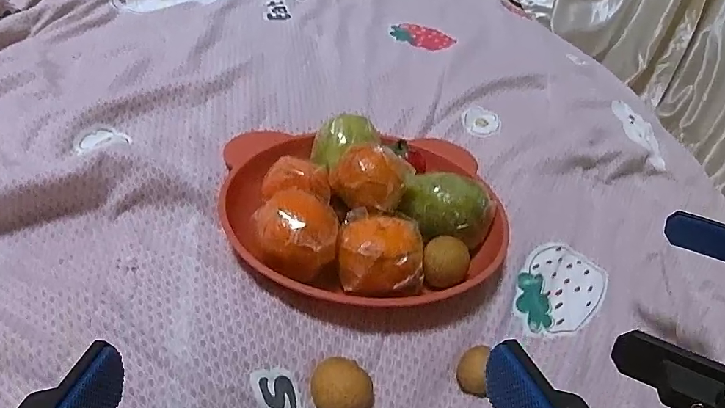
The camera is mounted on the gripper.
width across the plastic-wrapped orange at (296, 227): 4.0 centimeters
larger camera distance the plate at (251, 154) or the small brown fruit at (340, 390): the plate
